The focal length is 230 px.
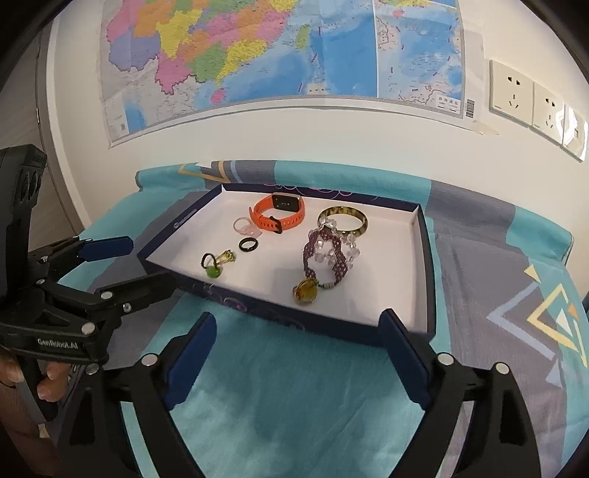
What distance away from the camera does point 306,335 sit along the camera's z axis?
169 mm

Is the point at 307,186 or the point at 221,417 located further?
the point at 307,186

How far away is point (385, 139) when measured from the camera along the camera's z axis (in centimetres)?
28.6

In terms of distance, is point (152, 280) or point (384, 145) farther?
point (384, 145)

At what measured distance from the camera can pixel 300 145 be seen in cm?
33.9

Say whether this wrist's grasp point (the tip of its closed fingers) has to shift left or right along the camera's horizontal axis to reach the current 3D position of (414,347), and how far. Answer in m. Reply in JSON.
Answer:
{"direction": "right", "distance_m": 0.043}

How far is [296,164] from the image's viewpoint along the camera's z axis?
1.151 feet

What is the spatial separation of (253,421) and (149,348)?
0.114 m

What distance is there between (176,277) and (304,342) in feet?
0.433

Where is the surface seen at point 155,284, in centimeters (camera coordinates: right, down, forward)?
(-8.3, 1.8, 11.4)

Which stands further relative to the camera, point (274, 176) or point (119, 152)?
point (119, 152)

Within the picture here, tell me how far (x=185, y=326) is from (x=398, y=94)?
38.5cm

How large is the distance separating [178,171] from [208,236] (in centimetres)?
26.9

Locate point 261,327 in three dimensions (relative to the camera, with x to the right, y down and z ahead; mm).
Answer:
(-29, 60, 177)

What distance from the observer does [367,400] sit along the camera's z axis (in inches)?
4.87

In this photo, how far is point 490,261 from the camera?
0.204 metres

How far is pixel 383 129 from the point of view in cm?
27.8

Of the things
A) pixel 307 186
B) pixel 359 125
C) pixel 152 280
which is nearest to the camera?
pixel 152 280

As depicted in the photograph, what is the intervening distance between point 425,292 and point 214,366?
0.184 metres

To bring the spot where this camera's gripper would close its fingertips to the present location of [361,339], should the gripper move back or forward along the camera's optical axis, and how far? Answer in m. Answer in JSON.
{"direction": "forward", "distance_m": 0.022}

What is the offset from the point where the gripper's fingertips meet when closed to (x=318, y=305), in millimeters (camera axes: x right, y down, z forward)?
(18, 8, 60)

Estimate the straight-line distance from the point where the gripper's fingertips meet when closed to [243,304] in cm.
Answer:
6.4

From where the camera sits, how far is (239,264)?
23.3 cm

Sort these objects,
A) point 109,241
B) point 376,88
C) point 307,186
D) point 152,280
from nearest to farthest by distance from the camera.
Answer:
point 152,280 < point 109,241 < point 376,88 < point 307,186

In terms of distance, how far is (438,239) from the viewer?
0.241m

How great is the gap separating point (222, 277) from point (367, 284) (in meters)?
0.143

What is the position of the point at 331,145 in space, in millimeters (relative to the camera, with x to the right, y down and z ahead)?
(55, -170, 322)
